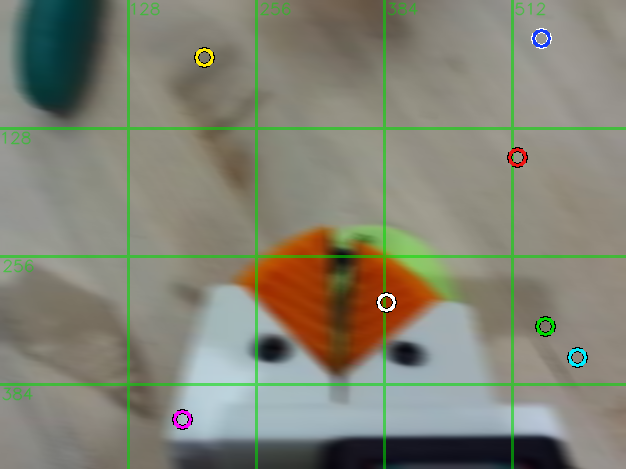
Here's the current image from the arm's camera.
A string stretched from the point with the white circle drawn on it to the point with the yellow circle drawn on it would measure 198 millimeters.
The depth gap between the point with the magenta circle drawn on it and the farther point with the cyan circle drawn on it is 139 millimeters.
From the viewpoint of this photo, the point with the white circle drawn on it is 162 millimeters away.
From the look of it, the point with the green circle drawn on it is 256 millimeters from the camera.
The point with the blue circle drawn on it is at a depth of 283 millimeters.
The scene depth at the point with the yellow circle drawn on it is 283 millimeters.
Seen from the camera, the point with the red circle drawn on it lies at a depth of 272 millimeters.
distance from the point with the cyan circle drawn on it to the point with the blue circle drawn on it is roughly 188 millimeters
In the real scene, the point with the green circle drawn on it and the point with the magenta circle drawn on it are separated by 212 millimeters, point to point.
